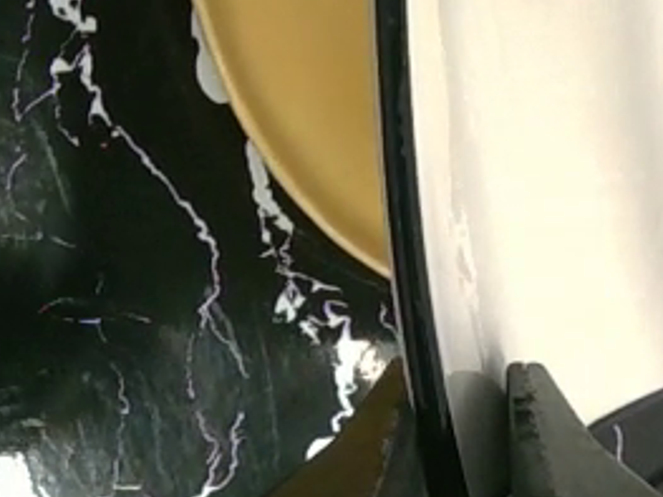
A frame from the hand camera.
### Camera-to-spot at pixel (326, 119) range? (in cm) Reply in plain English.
24.3 cm, roughly.

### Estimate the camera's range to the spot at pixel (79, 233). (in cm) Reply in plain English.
I'd say 22.5 cm.

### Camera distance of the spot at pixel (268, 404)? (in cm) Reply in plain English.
Estimated at 24.7 cm.

